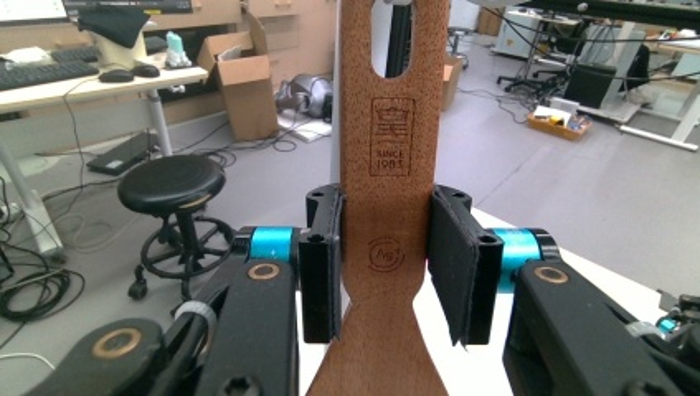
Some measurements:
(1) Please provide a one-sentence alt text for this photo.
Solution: A robotic gripper holds a brown wooden utensil upright in a cluttered workspace.
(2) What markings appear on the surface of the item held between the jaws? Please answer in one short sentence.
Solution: It bears a rectangular emblem containing the word "SINCE" and a circular mark below it.
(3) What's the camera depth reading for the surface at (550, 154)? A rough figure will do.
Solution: Roughly 243 centimetres.
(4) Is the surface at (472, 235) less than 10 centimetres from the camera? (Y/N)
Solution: Y.
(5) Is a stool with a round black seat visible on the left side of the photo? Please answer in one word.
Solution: Yes
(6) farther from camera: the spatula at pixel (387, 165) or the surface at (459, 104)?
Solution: The surface at (459, 104).
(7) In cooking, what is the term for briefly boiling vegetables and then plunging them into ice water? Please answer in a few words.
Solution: Blanching
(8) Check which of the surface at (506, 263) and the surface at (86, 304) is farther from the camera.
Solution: The surface at (86, 304).
